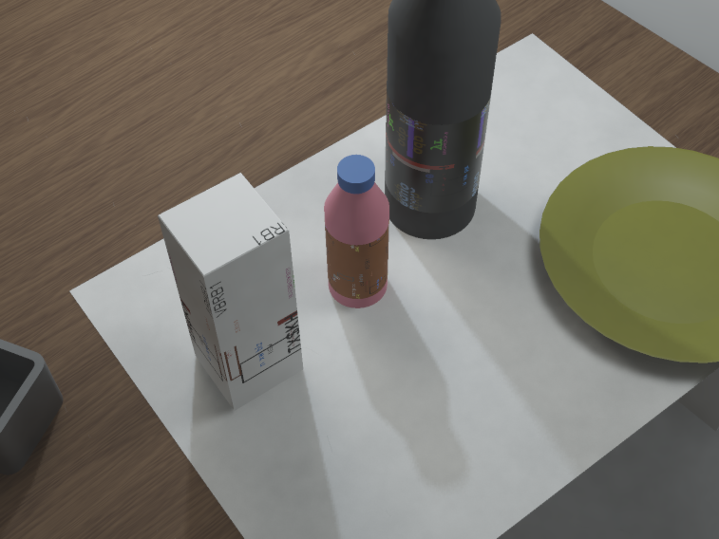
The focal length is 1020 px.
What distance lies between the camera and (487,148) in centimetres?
102.6

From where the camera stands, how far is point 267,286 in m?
0.753

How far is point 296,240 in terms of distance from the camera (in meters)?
0.961

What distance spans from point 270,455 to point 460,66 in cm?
34.6

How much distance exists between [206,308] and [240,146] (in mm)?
327

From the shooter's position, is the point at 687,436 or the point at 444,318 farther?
the point at 687,436

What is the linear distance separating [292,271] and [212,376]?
157 mm

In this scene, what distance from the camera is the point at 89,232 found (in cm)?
96.9

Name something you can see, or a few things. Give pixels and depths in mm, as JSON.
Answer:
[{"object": "bottle", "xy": [357, 234], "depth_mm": 828}, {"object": "box", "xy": [236, 288], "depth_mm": 729}, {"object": "plate", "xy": [647, 250], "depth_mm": 946}]

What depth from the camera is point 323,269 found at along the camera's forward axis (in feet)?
3.088

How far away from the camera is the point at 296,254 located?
951 mm

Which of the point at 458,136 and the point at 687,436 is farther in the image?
the point at 687,436

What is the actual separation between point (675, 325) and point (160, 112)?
1.814 feet

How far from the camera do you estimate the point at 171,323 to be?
35.76 inches

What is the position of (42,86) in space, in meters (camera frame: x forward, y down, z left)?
(1.083, -0.194, 0.337)

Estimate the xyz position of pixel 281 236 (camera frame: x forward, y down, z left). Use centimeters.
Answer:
(71.9, -2.3, 5.5)

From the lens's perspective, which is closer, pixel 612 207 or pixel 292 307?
pixel 292 307

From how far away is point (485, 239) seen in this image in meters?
0.960
